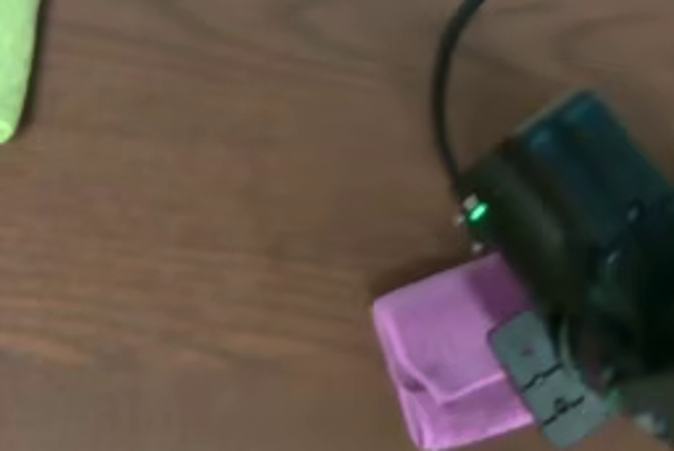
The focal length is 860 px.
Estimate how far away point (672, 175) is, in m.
0.627
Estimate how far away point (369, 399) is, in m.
0.505
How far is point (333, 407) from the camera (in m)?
0.497
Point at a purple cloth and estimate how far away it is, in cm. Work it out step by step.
Pixel: (438, 315)
Edges: (439, 275), (491, 433)
Size in the image = sqrt((491 - 439)^2 + (433 - 275)^2) = 166 px
True size ≈ 8.6 cm
Depth = focal length * true size / size in the image = 860 * 8.6 / 166 = 44.6 cm
